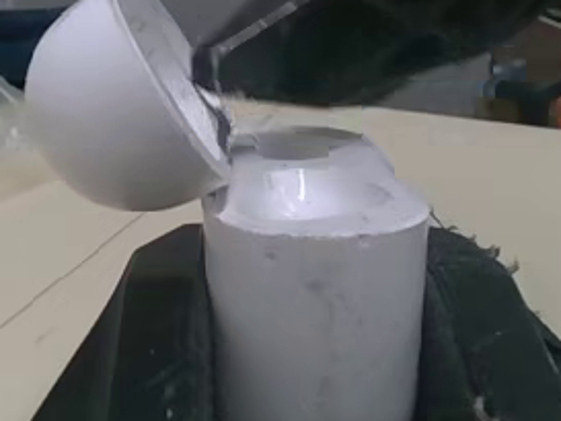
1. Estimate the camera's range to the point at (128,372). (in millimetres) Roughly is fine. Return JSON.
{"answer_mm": 65}
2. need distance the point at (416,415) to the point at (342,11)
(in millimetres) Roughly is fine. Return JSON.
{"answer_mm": 41}
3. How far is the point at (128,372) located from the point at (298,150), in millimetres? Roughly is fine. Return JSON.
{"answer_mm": 27}
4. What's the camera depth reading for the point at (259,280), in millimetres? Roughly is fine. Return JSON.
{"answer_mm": 70}
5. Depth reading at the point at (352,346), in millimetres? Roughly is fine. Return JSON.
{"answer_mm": 70}
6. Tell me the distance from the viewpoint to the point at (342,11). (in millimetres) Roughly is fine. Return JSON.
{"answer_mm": 83}
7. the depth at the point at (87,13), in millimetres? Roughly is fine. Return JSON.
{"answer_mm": 72}
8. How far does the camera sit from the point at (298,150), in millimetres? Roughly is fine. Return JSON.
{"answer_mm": 79}
